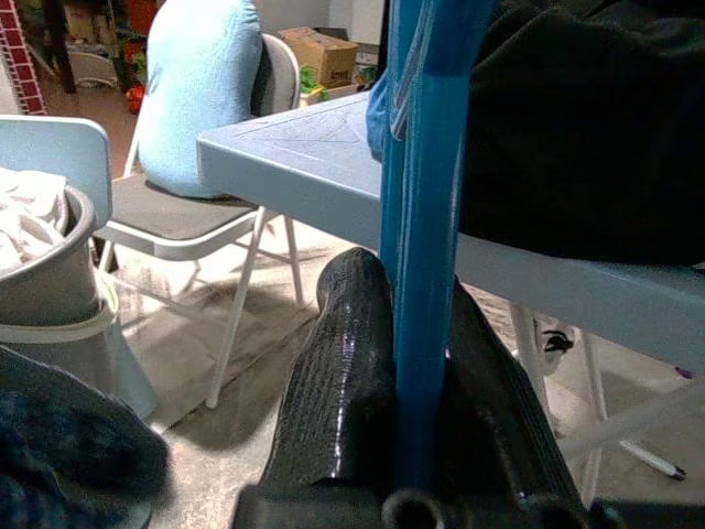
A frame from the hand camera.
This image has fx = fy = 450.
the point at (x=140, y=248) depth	90.2 cm
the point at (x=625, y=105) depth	24.4 cm
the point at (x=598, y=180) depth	25.6 cm
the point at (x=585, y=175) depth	25.5 cm
